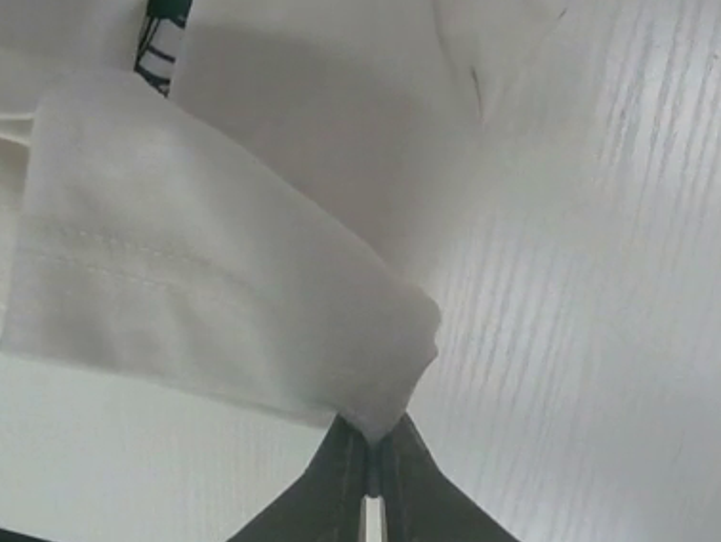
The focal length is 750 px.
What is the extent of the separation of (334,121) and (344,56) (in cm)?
2.1

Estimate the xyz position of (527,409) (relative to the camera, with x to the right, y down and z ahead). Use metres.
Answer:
(0.063, 0.052, 0.275)

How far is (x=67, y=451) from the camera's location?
331mm

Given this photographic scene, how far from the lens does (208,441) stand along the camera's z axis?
0.312 meters

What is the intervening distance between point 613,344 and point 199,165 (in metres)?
0.168

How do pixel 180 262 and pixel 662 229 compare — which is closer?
pixel 180 262

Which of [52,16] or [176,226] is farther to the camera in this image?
[52,16]

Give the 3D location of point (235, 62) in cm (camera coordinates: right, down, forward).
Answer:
(-4.2, -7.0, 25.8)

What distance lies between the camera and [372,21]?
246mm

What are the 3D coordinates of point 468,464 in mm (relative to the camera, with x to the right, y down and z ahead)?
(43, 76, 288)

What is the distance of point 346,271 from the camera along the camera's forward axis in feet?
0.503

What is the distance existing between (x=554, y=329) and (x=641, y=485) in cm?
7.2

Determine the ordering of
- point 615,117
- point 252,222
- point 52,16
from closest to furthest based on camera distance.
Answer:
point 252,222 < point 615,117 < point 52,16

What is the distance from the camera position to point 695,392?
259mm

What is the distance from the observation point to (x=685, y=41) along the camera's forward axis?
23.0 cm

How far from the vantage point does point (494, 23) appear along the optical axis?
23.9 centimetres

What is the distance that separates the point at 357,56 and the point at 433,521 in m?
0.192

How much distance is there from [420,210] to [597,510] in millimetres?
136

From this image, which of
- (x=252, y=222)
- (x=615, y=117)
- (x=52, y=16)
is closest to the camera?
(x=252, y=222)

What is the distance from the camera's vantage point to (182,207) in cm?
15.8

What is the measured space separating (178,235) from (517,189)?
131 mm

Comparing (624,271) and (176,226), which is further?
(624,271)

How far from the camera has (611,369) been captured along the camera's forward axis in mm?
264
